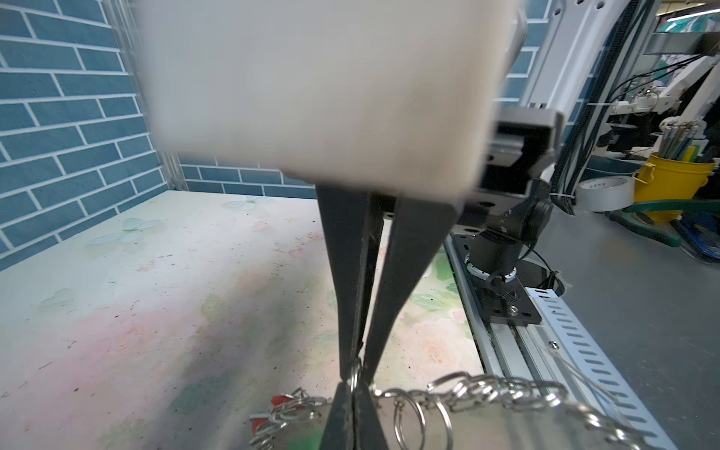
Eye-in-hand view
Q1. What's the z-distance of the spot at (246,186) from the camera?
a) 33.7 centimetres
b) 72.0 centimetres
c) 15.7 centimetres
d) 7.3 centimetres
A1. b

Q2. Depth check: which is nearer the camera, the spot at (246,371) or the spot at (189,177)?
a) the spot at (246,371)
b) the spot at (189,177)
A2. a

Q3. how far is it the spot at (193,339) to the spot at (642,237)
a) 78.4 centimetres
b) 155.8 centimetres
A3. a

Q4. From the camera's point of view, which is nearer: the spot at (244,275) or the spot at (193,339)?
a) the spot at (244,275)
b) the spot at (193,339)
A4. b

Q5. What is the depth separation between the spot at (417,352) and the spot at (642,237), the farther of the two?
a) 20.6 centimetres
b) 9.8 centimetres
A5. a

Q6. Determine the distance from the spot at (246,371) to the spot at (246,186).
a) 135.8 centimetres
b) 87.8 centimetres
c) 56.8 centimetres
A6. c

